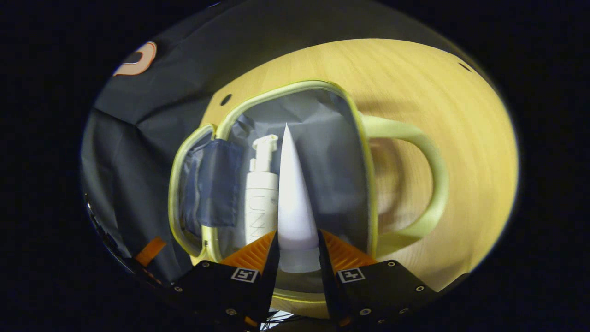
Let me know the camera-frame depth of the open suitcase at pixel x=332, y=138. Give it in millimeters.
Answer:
around 200 mm
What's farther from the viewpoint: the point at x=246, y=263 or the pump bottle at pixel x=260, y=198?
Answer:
the pump bottle at pixel x=260, y=198
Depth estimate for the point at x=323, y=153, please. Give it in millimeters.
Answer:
around 202 mm
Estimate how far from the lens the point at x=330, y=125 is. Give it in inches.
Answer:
around 8.1 in
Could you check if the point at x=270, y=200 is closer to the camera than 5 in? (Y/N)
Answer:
N
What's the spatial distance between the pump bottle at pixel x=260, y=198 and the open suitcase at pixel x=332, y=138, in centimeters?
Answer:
around 13.3 cm
